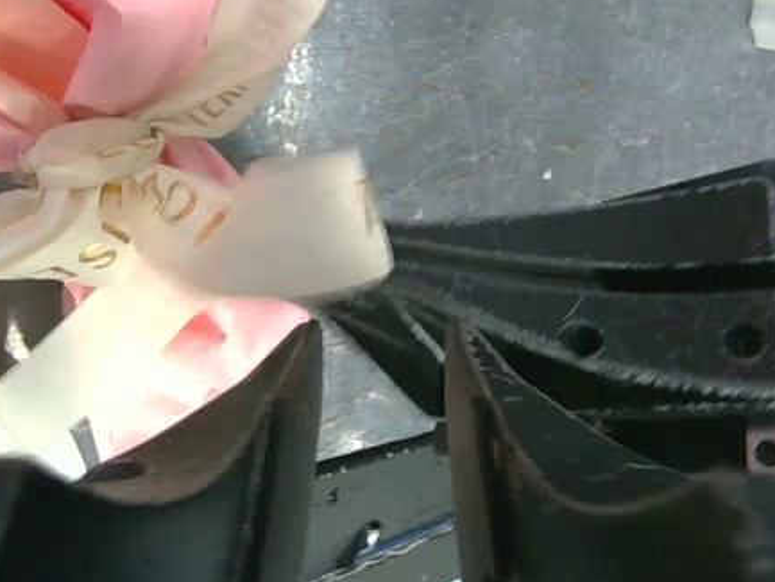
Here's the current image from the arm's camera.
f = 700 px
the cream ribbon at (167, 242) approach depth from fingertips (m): 0.013
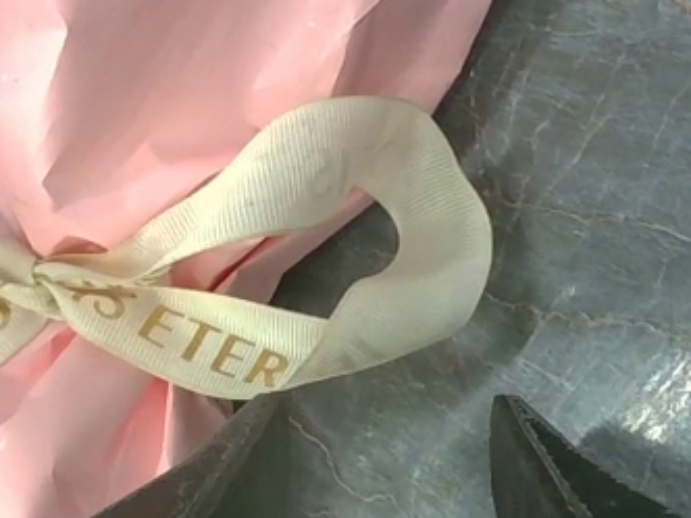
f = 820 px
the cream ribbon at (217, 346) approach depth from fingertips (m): 0.022
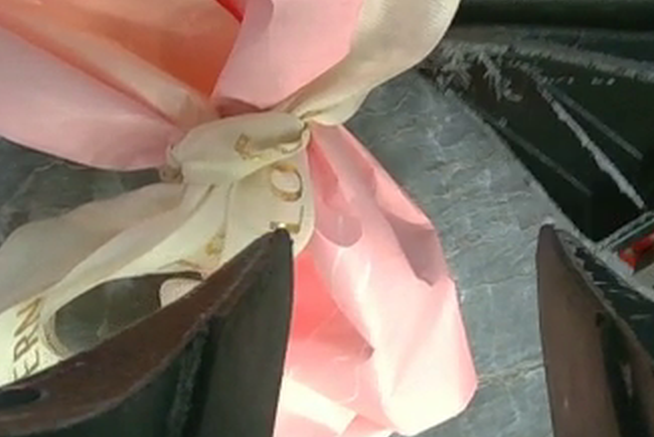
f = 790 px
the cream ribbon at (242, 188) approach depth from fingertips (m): 0.019
